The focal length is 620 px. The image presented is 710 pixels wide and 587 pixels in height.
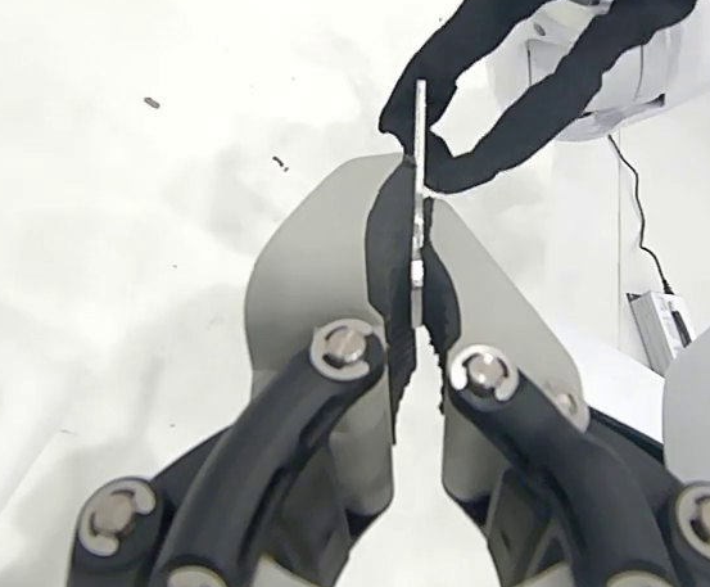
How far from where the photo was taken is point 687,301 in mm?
1731

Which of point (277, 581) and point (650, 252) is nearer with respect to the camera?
point (277, 581)

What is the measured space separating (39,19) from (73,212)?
0.415ft

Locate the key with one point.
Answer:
(417, 161)

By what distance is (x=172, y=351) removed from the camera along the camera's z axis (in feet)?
0.994

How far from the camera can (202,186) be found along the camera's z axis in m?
0.348

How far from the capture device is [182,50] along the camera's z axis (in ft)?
1.257

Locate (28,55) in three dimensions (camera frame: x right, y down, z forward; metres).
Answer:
(-0.177, -0.128, 0.330)

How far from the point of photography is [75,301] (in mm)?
292

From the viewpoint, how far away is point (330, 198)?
0.375 feet

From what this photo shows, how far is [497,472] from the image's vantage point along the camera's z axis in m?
0.086

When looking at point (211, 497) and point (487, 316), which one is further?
point (487, 316)

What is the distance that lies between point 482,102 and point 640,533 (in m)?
0.494

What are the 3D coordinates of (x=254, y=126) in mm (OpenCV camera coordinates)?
(-63, -105, 385)

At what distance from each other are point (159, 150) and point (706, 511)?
1.081 ft

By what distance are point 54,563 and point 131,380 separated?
74mm

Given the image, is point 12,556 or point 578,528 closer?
point 578,528

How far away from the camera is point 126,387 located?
0.286 meters
